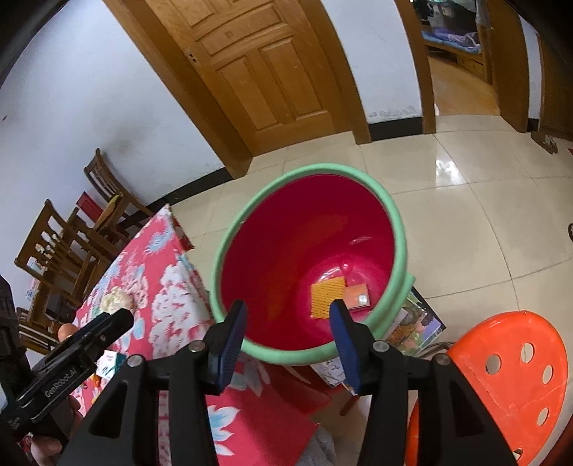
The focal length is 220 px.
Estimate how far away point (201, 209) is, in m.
1.500
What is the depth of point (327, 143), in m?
1.306
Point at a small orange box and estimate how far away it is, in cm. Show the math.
Location: (356, 296)
Edges: (353, 285), (357, 308)
Size in pixels = sqrt((357 - 353)^2 + (308 - 285)^2) = 23 px
Physical size ≈ 4.2 cm
Depth = focal length * physical size / size in pixels = 220 * 4.2 / 23 = 40.2 cm
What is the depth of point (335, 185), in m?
0.284
